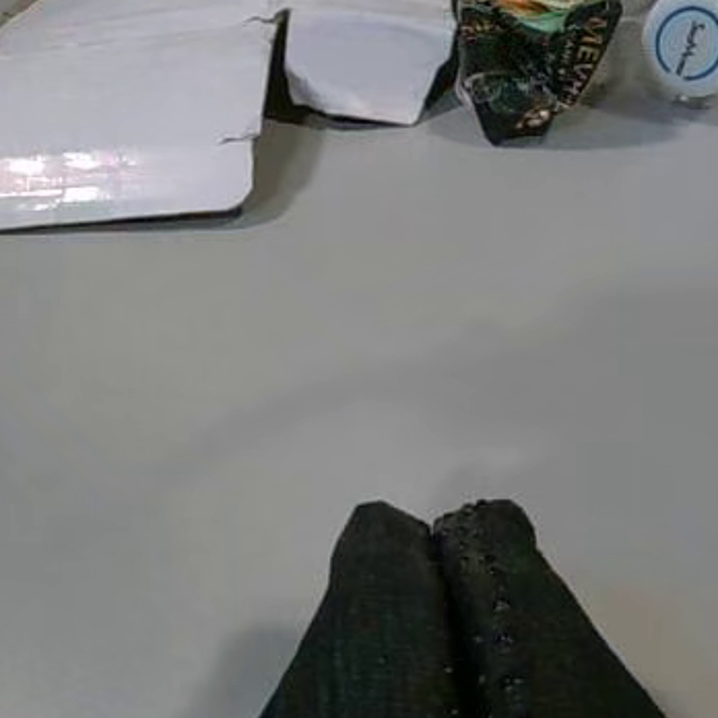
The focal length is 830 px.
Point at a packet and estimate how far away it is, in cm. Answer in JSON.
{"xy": [535, 36], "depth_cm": 21.4}
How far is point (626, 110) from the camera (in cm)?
22.4
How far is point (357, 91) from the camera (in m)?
0.229
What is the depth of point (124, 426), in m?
0.158
